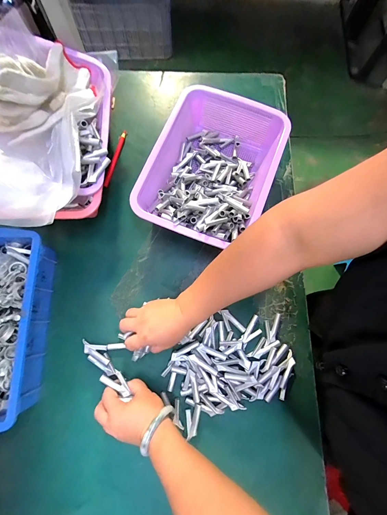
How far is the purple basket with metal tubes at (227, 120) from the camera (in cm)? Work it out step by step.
Opposite edges: (238, 94), (181, 235)
Actual size ≈ 29.7 cm
Apparent size = √((238 - 181)² + (235 - 94)²) = 152 px
Focal length ≈ 250 px
Depth = focal length × actual size / apparent size = 250 × 29.7 / 152 = 48.8 cm
